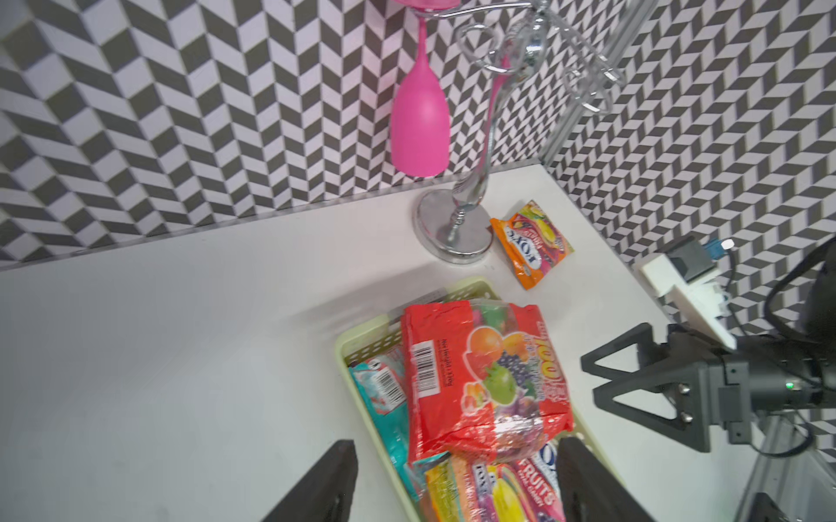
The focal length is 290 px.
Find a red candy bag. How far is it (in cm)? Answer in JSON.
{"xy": [489, 394], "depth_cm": 28.4}
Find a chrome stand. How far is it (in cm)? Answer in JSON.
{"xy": [451, 222], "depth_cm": 53.0}
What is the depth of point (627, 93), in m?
0.63
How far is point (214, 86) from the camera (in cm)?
29.2
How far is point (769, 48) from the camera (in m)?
0.46
